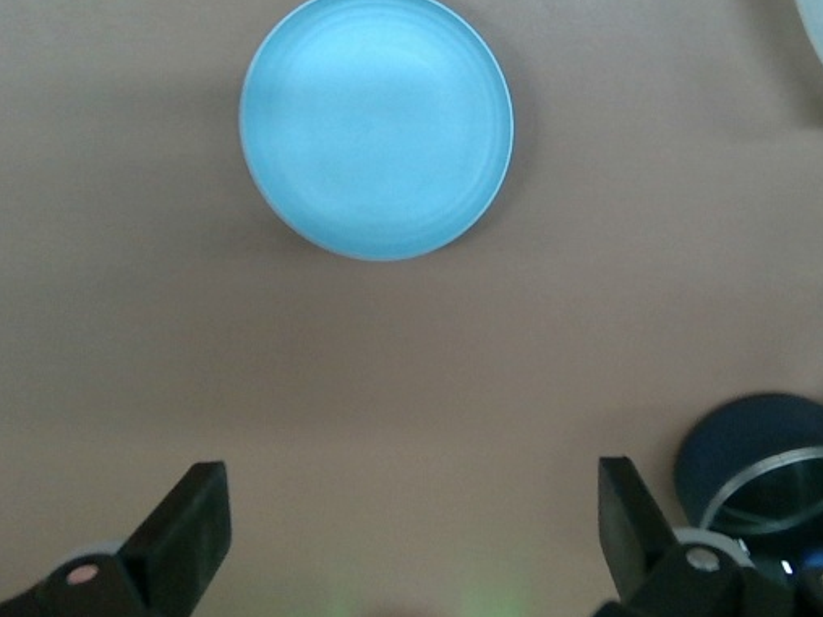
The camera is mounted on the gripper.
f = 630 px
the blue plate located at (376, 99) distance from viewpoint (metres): 0.466
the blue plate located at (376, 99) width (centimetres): 20.2
